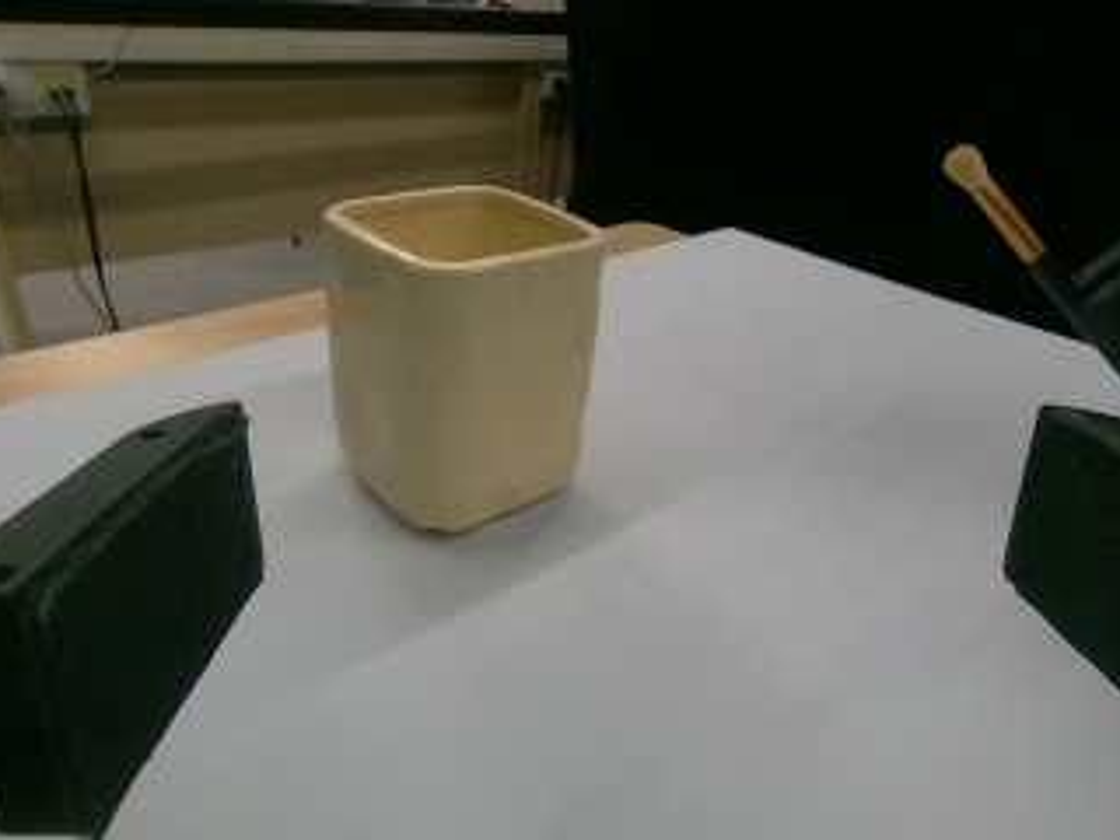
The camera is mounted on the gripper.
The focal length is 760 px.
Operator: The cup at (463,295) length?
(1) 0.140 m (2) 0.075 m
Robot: 1
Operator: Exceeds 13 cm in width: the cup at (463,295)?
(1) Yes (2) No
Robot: 2
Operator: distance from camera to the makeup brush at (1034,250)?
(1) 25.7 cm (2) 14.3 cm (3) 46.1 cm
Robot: 1
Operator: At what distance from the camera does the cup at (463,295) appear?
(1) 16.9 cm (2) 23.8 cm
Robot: 2
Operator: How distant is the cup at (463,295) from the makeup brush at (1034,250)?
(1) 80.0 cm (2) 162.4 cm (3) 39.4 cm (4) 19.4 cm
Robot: 4
